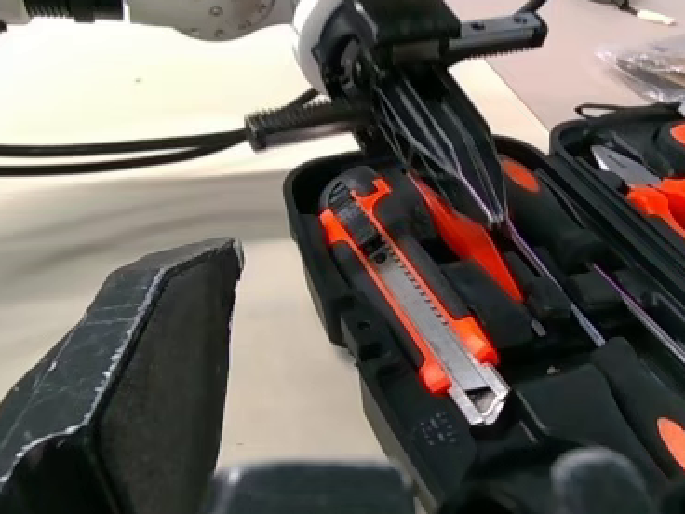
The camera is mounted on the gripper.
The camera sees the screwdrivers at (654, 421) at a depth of 24.4 cm.
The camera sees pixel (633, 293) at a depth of 29.7 cm.
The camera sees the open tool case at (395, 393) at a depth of 26.6 cm.
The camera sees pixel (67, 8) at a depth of 30.8 cm.
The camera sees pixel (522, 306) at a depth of 28.7 cm.
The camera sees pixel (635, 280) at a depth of 30.5 cm.
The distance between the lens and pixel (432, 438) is 25.1 cm.
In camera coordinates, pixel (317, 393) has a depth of 32.0 cm.
